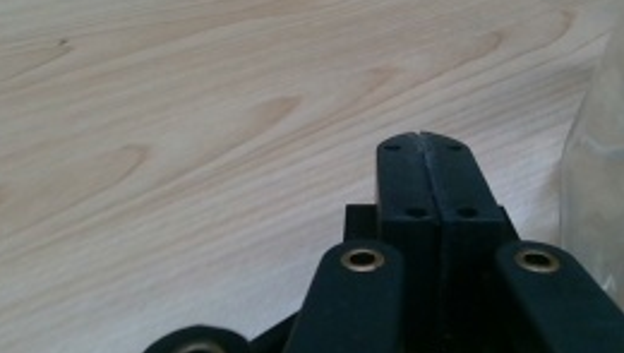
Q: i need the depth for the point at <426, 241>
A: 3.3 in
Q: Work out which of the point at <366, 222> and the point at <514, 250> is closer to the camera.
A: the point at <514, 250>
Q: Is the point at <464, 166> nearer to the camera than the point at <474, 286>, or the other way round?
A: the point at <474, 286>
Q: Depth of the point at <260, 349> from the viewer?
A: 2.7 in
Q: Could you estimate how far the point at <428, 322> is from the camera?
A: 3.4 in
